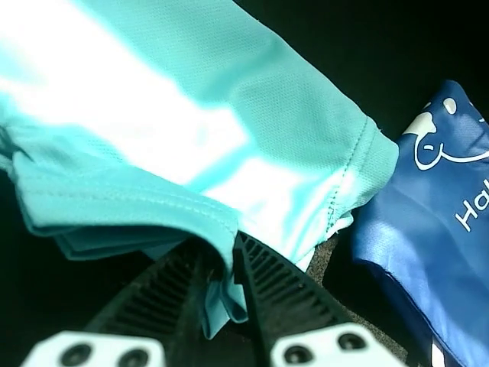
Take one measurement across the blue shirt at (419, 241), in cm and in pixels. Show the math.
True size ≈ 14.0 cm
Edge pixels: (419, 113), (419, 342)
Apparent size = 342 − 113 = 229 px
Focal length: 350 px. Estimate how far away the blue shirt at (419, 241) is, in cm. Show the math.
Distance from the camera = focal length × true size / apparent size = 350 × 14.0 / 229 = 21.4 cm
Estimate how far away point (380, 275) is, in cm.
19.2
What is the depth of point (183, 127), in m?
0.171
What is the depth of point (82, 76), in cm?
15.8
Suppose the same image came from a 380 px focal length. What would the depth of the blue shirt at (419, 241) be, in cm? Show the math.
Distance from the camera = focal length × true size / apparent size = 380 × 14.0 / 229 = 23.2 cm
